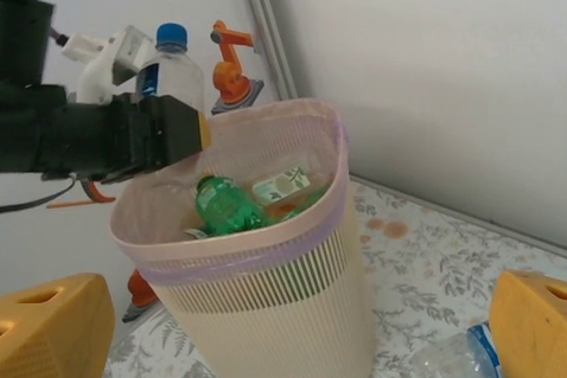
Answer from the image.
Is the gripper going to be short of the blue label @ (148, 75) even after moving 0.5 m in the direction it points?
no
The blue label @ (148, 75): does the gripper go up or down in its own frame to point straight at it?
down
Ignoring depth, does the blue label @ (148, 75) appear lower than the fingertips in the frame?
no
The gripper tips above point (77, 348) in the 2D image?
yes
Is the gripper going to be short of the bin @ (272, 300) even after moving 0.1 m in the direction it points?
yes
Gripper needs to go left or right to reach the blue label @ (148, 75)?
left
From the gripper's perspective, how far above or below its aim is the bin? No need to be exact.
0.26 m down
